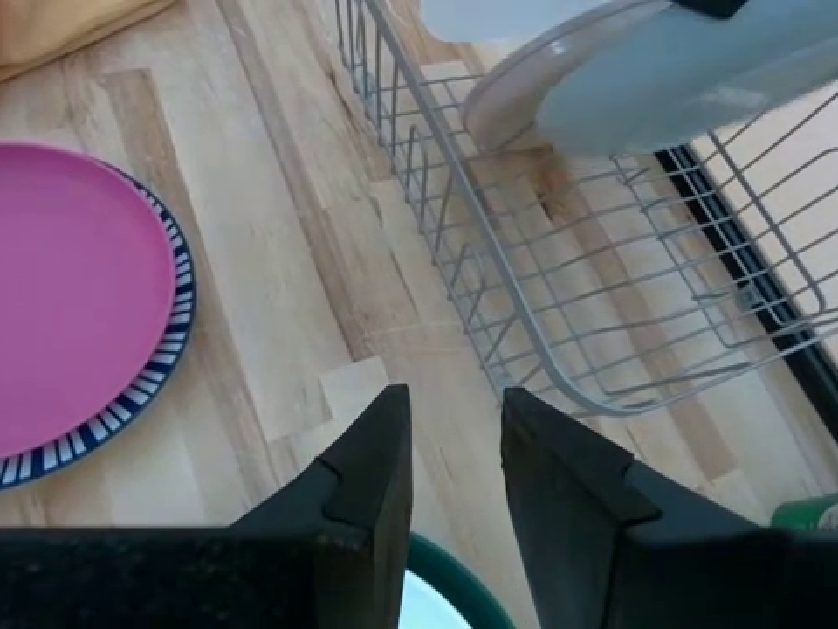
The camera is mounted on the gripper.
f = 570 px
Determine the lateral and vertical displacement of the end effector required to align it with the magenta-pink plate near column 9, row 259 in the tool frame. Move 25.3cm to the left and 3.2cm down.
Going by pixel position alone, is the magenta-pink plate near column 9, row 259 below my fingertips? No.
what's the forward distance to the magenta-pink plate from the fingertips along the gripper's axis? 23.4cm more.
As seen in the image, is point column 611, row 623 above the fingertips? No.
